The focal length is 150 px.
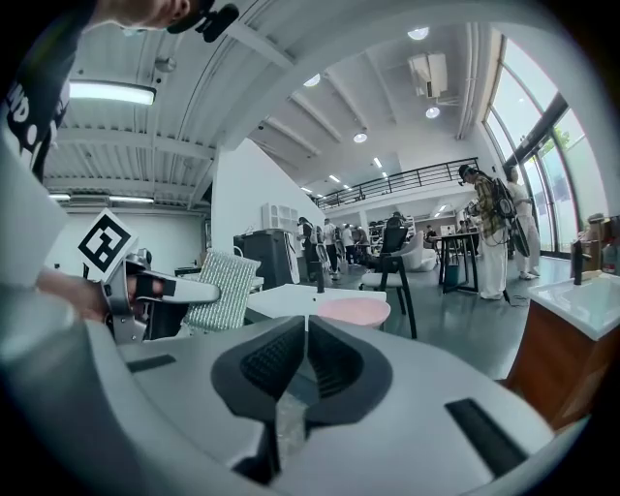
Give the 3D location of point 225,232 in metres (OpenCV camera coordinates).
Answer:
(-1.164, -0.157, 1.874)

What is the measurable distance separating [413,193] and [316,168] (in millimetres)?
4439

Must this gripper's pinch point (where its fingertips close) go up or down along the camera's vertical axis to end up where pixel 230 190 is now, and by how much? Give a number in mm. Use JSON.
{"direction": "up", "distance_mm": 866}

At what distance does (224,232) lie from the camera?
1864mm

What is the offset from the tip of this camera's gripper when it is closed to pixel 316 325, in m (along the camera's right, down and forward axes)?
(0.012, 0.003, -0.014)

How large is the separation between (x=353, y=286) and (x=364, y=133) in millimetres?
5443

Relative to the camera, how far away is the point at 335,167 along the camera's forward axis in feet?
20.06

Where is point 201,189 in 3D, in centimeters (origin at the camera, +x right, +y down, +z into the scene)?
(-247.9, -126.6, 280.2)

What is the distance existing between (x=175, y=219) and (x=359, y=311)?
4.85 m

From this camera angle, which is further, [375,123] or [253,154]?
[375,123]

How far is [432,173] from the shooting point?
13.327ft

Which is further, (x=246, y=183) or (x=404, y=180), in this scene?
(x=404, y=180)

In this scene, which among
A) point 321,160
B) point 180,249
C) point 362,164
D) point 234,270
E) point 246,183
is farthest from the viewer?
point 321,160

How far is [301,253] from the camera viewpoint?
3.43 m

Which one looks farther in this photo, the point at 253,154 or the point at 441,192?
the point at 441,192

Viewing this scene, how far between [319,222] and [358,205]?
86.40 inches

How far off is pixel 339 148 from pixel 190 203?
20.189 ft

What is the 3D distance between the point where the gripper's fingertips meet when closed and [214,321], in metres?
0.14

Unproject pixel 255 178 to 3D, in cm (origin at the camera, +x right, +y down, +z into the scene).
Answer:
(-119.0, -146.3, 299.1)

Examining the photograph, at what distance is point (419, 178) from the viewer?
4356mm

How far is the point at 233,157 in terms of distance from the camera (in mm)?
1966

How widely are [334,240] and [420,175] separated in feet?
14.05

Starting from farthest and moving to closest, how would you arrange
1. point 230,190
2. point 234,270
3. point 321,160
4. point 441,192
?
point 321,160 > point 441,192 > point 230,190 > point 234,270

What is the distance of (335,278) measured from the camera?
341.7 centimetres

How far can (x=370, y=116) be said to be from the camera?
4.19 m

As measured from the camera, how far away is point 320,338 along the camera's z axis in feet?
0.29

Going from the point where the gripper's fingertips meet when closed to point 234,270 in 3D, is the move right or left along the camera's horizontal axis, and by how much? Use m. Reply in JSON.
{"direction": "left", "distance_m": 0.106}
